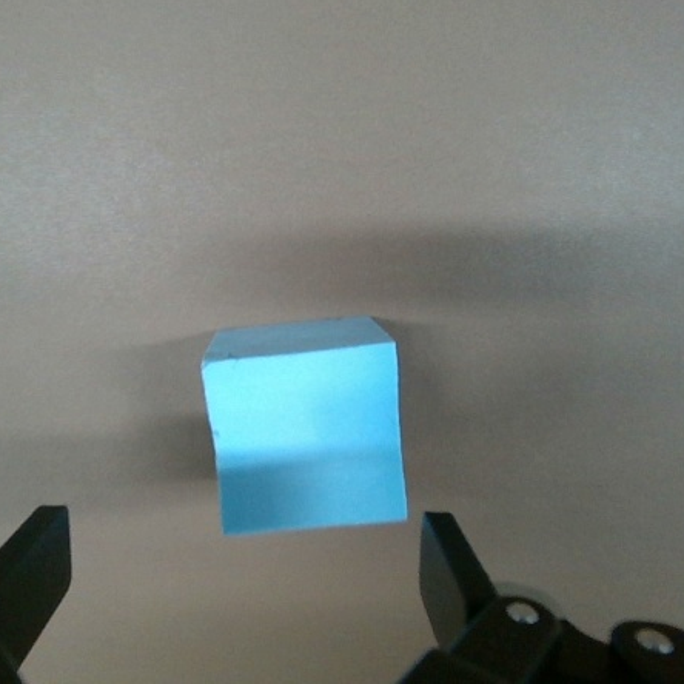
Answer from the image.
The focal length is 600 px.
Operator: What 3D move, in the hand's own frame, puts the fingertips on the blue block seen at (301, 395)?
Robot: 16 millimeters to the right, then 38 millimeters up, then 19 millimeters forward
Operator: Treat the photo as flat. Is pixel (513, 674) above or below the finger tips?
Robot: below
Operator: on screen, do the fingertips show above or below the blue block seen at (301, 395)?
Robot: below
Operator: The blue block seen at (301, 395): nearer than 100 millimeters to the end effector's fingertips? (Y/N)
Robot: Y
